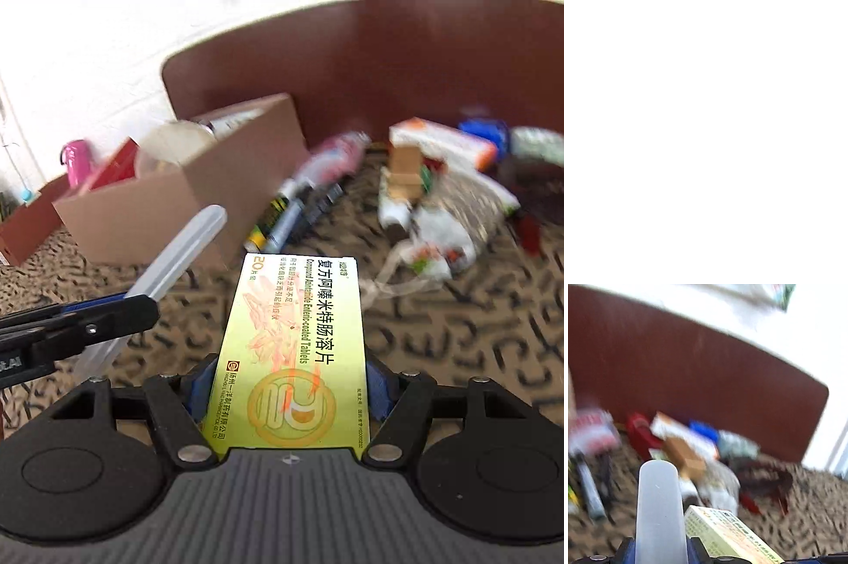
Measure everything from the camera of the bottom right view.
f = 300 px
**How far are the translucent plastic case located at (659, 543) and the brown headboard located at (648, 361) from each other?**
around 16.8 in

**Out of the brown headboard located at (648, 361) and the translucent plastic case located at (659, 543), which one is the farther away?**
the brown headboard

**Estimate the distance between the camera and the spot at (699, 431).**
around 21.6 in

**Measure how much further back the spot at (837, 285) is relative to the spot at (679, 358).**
around 6.3 in

